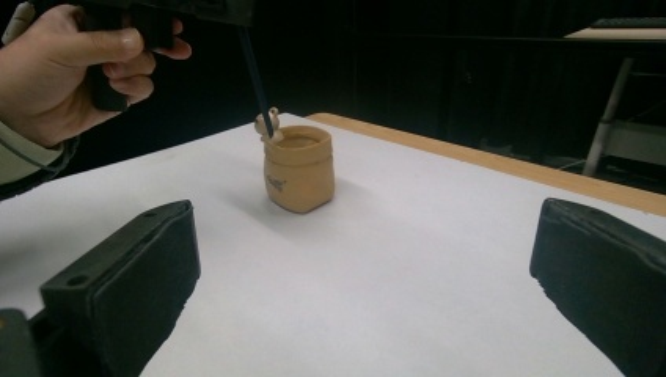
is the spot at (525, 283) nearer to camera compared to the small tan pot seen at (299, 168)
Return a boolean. True
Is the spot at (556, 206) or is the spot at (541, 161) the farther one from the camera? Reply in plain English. The spot at (541, 161), it's more distant.
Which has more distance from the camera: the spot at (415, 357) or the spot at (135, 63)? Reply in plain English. The spot at (135, 63), I'd say.
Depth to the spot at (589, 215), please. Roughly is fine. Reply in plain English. Maybe 69mm.
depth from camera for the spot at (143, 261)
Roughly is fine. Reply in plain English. Roughly 66mm from the viewpoint.
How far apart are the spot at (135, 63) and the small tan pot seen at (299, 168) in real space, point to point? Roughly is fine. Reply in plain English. Looks like 167mm.
